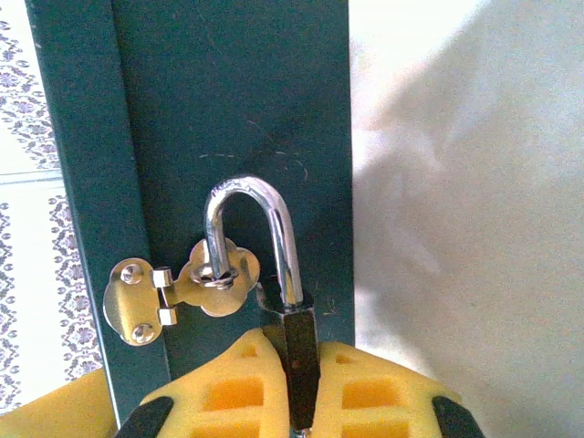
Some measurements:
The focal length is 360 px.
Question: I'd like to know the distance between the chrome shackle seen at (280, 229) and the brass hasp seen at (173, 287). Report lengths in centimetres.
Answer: Best guess: 3.5 centimetres.

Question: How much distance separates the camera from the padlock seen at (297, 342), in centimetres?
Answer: Roughly 7.7 centimetres from the viewpoint.

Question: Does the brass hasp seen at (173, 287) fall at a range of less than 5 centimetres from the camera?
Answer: no

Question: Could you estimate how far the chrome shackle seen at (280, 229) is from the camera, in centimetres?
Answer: The camera is 8.0 centimetres from the chrome shackle seen at (280, 229).

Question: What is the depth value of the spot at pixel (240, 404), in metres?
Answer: Looks like 0.072 metres.

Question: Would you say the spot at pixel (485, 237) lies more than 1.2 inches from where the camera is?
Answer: yes

